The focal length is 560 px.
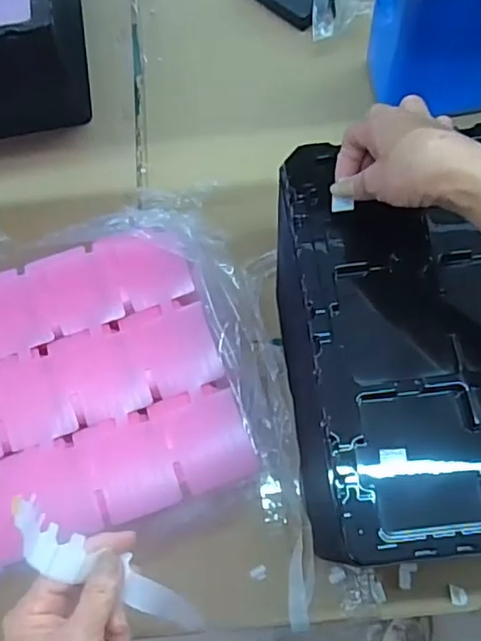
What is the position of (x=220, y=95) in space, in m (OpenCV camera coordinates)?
(-0.029, -0.329, 0.836)

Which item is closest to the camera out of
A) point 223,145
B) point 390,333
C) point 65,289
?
point 390,333

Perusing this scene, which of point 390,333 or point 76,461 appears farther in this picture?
point 76,461

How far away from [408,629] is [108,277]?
0.997m

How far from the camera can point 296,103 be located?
852 mm

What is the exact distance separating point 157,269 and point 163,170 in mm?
246

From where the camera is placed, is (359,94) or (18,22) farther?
(359,94)

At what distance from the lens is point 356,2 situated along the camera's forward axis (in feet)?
2.972

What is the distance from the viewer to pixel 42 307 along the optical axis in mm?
626

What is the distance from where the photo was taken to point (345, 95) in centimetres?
84.9

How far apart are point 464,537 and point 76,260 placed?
488 mm

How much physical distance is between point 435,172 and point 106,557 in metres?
0.329

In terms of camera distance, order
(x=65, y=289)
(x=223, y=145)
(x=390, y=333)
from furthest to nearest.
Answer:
(x=223, y=145) > (x=65, y=289) > (x=390, y=333)

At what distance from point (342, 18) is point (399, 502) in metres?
0.779

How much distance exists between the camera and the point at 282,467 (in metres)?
0.590

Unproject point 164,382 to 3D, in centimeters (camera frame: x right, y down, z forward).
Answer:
(-8.1, 6.6, 59.4)

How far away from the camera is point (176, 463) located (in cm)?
56.0

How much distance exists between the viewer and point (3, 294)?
0.636 metres

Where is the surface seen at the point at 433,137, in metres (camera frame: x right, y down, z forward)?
(0.123, -0.117, 0.365)

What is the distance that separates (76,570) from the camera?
0.362 m

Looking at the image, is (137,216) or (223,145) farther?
(223,145)

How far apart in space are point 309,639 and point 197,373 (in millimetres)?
895

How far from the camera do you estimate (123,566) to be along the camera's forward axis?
0.375 metres
